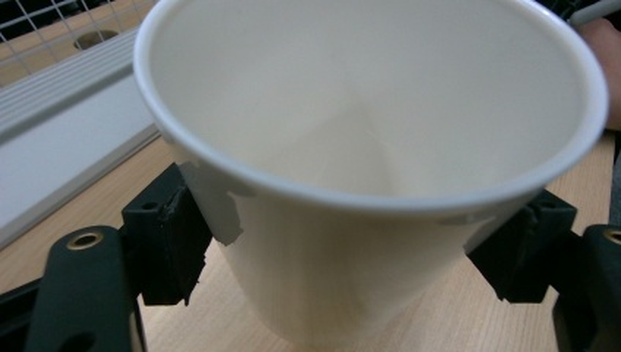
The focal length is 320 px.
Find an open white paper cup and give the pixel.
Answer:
[352, 182]

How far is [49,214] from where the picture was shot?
0.688ft

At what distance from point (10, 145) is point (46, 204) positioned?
6.9 cm

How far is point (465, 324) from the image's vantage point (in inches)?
6.64

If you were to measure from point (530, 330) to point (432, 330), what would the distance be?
0.172 ft

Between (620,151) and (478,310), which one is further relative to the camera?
(620,151)

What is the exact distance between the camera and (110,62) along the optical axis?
1.016 feet

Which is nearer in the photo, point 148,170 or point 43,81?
point 148,170

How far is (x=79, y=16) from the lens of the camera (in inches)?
16.06

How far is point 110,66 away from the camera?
0.305 meters

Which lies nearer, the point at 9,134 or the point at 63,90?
the point at 9,134

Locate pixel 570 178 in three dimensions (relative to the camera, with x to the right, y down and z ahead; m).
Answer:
(0.191, 0.001, 0.232)

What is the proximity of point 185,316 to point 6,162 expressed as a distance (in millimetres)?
175

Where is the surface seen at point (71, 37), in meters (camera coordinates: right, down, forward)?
(-0.283, -0.164, 0.372)

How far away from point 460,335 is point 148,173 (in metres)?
0.229

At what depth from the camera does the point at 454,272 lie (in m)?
0.185

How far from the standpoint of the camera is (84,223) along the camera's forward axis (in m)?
0.208

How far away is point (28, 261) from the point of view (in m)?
0.191
